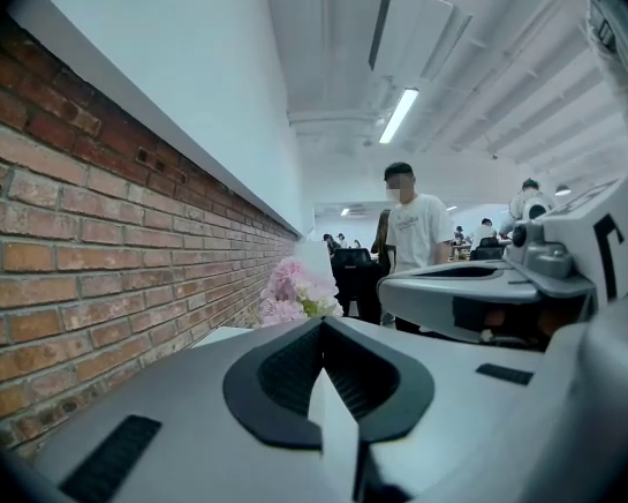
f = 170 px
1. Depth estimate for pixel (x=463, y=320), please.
7.4 cm
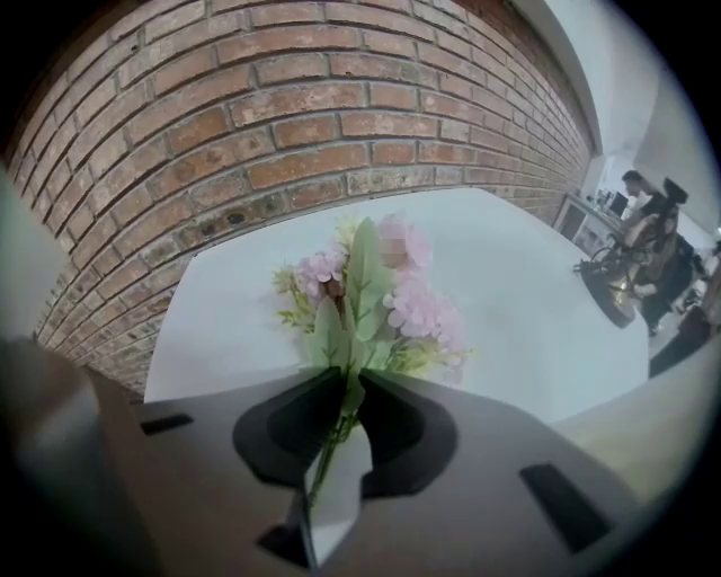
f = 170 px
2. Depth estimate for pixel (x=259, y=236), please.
29.3 cm
